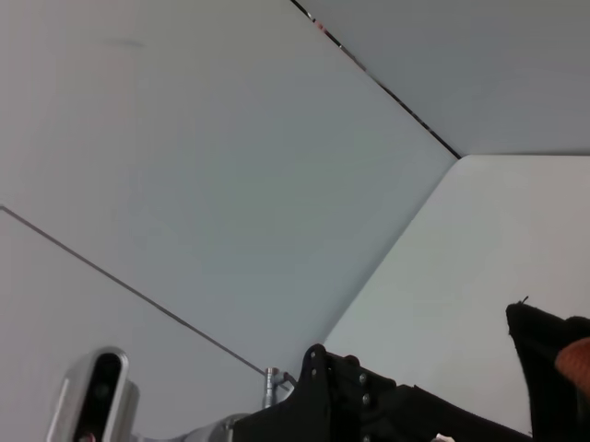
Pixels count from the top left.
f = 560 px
The depth of the surface at [228, 350] exceeds that of the surface at [430, 44] by 0.111 m.
The depth of the surface at [357, 87] exceeds that of the surface at [65, 118] by 0.125 m.
The depth at the surface at [114, 264] is 0.648 m.
The estimated depth of the surface at [319, 206] from the camera is 0.737 m.
The direct distance between the surface at [430, 44] and the surface at [228, 350] works out to 0.444 m.
